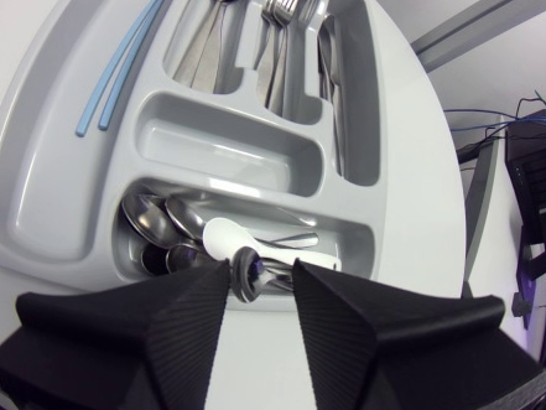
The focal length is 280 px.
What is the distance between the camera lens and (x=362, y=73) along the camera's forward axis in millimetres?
259

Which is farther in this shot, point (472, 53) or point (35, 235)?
point (472, 53)

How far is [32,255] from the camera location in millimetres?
115

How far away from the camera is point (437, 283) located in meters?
0.320

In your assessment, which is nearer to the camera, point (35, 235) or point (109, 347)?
point (109, 347)

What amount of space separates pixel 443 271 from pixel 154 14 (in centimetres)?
45.3

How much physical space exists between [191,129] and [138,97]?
4.8 centimetres

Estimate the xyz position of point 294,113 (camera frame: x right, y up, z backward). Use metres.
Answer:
(0.018, 0.077, -0.227)

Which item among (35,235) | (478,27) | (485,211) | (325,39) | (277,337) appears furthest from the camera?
(485,211)

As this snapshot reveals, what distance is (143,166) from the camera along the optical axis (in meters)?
0.139

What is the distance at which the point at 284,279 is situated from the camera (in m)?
0.187

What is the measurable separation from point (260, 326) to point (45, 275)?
0.151m

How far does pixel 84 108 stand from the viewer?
159 millimetres

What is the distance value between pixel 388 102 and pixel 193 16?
10.17 inches

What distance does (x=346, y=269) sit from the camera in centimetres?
23.3

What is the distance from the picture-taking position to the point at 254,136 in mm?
191

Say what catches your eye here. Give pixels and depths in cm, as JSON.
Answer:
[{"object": "organizer", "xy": [27, 207], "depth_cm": 13.1}]

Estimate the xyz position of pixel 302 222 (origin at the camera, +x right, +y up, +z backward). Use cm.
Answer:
(2.2, -1.3, -20.8)
